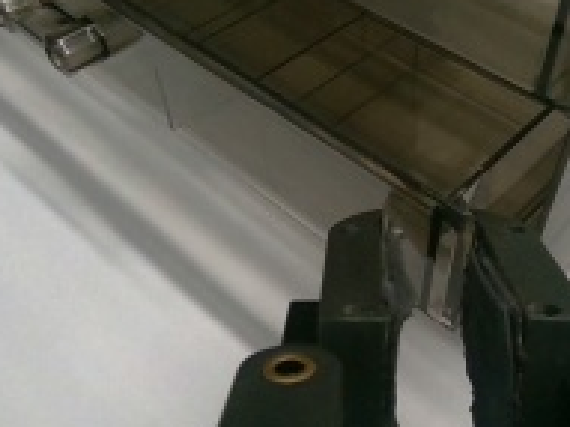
From this vantage point, how far off is the surface at (481, 318), in mm? Just the number.
=> 81
Could you check if the surface at (228, 377) is closer to the camera than 80 mm? Write 1 for yes and 0 for no.
=> 0
depth of the surface at (532, 294)
Give it in mm. Just the number.
=> 72
The surface at (326, 201) closer than 60 mm to the lens? Write 1 for yes and 0 for no.
=> 0
Which has the larger distance to the camera, the surface at (434, 204) or the surface at (37, 419)?
=> surface at (37, 419)
